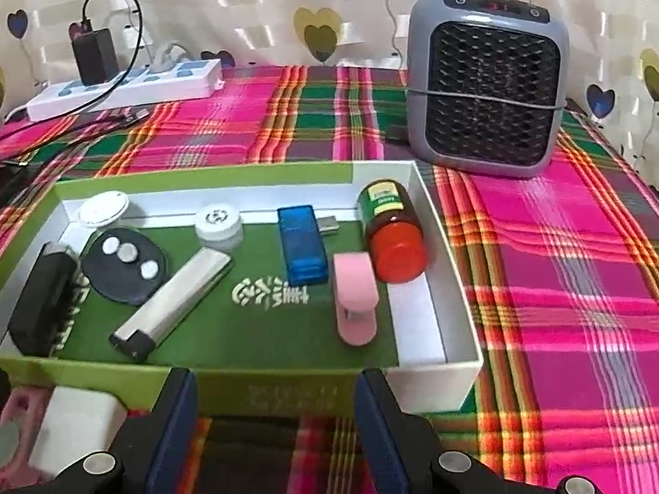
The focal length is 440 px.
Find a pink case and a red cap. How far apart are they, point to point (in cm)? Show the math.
Pink case: at (355, 285), depth ≈ 19.3 cm
Red cap: at (399, 250), depth ≈ 20.7 cm
Offset across the image ≈ 3.0 cm
Depth offset = 20.7 − 19.3 = 1.4 cm
Straight-line distance = √(offset across the image² + depth offset²) = √(3.0² + 1.4²) = 3.3 cm
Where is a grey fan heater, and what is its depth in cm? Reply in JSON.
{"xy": [488, 59], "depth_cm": 23.7}
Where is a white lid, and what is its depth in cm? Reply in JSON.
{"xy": [104, 208], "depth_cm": 24.3}
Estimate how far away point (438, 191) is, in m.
0.282
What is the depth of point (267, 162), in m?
0.328
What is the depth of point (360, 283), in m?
0.194
